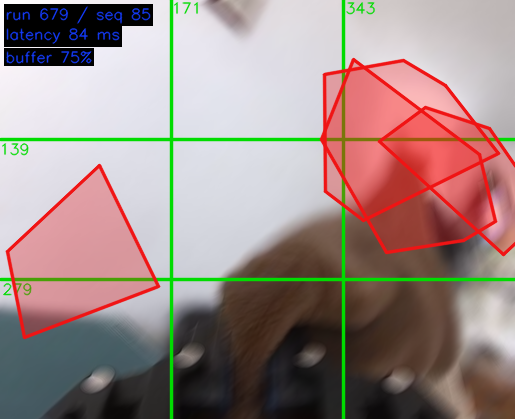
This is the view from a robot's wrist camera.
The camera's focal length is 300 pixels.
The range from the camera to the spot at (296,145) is 148.5 centimetres.
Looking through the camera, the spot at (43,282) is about 66.5 centimetres away.
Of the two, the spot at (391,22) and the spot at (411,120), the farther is the spot at (411,120).
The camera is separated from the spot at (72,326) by 75.4 centimetres.
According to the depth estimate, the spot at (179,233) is 103.2 centimetres from the camera.
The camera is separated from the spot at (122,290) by 88.1 centimetres.
